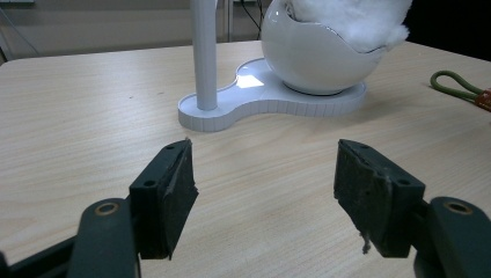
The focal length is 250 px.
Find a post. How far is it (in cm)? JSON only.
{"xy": [205, 52], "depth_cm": 21.2}
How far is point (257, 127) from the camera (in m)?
0.242
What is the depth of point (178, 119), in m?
0.244
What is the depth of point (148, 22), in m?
1.370
